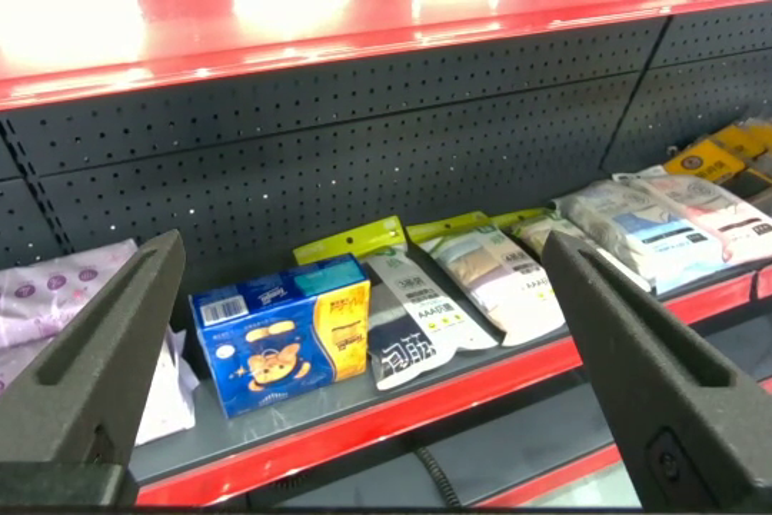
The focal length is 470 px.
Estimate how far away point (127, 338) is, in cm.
9.2
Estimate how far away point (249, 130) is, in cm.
54.3
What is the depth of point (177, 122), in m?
0.509
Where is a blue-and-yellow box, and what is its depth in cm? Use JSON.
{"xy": [279, 344], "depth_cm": 43.8}
